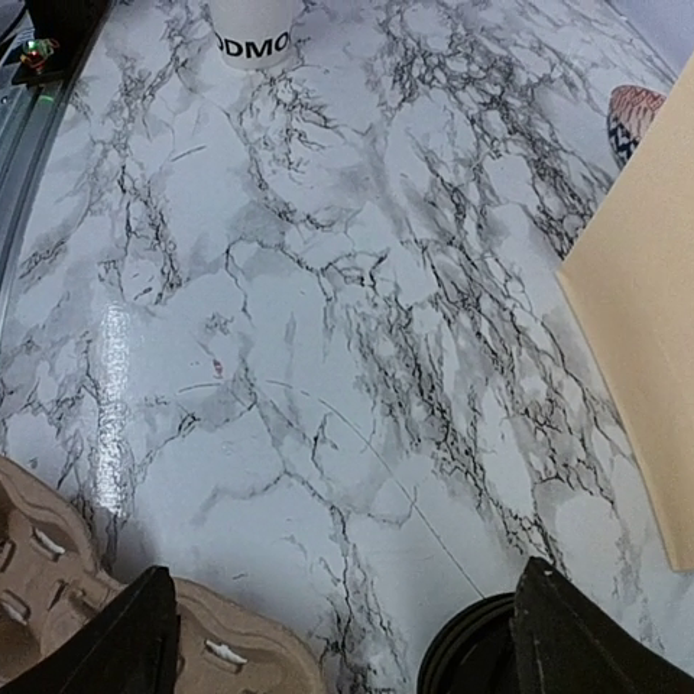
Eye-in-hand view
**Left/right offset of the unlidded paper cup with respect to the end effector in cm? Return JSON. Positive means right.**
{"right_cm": -7.3}

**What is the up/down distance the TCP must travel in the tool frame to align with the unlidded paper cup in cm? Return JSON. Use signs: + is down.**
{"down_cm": -16.8}

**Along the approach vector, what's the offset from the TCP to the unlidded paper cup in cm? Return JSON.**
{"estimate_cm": 36.9}

